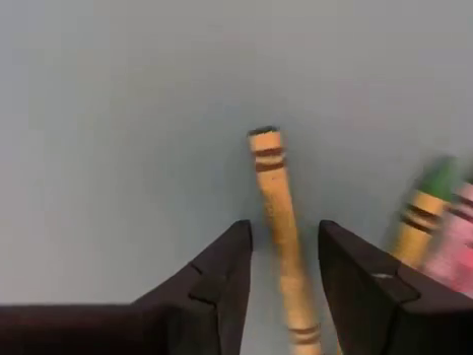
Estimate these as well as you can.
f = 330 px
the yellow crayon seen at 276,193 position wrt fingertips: 0.4 centimeters left, 1.7 centimeters up and 0.4 centimeters back
